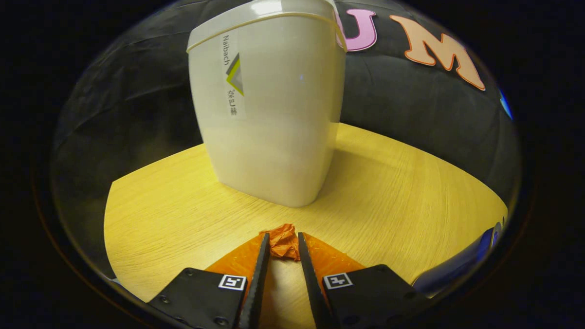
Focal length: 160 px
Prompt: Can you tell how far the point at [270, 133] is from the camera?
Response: 5.8 inches

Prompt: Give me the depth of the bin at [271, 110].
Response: 5.3 inches

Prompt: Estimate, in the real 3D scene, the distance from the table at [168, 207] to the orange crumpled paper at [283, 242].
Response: 7.3 inches

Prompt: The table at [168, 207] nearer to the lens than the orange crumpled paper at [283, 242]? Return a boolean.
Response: false

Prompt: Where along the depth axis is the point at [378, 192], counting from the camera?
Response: 8.5 inches

